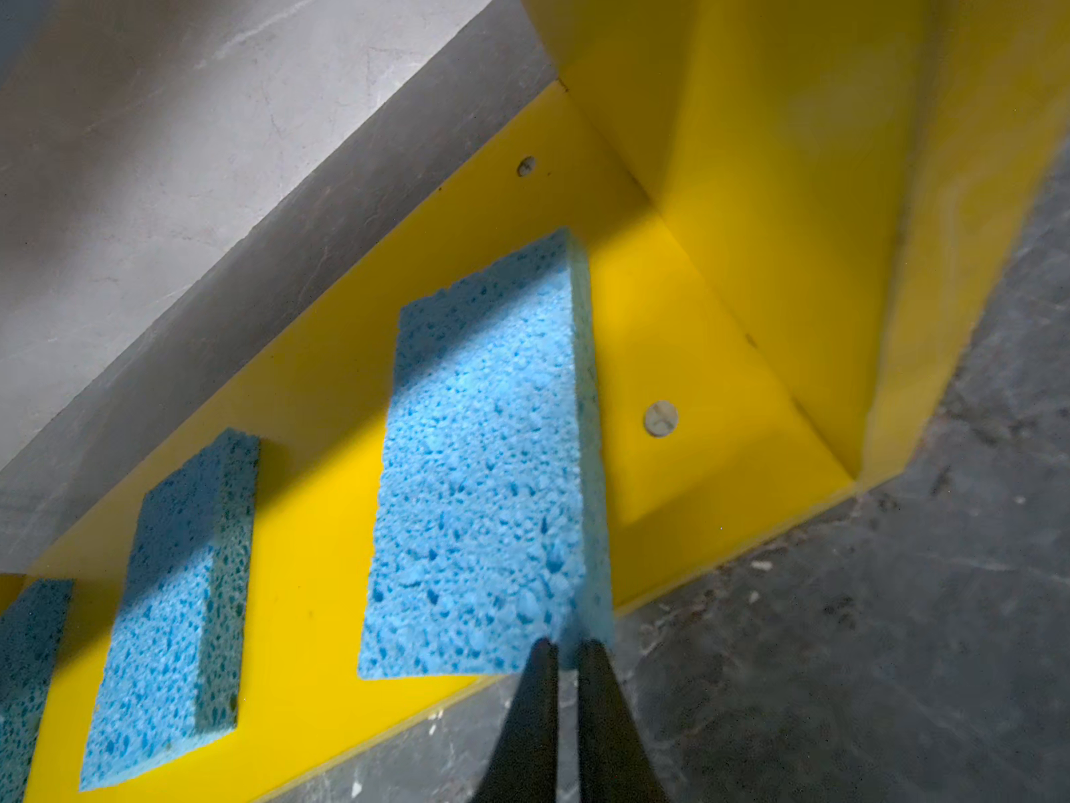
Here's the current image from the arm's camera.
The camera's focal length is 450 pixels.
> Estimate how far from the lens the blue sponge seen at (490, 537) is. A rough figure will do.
0.12 m
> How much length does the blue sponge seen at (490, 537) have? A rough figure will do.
0.11 m
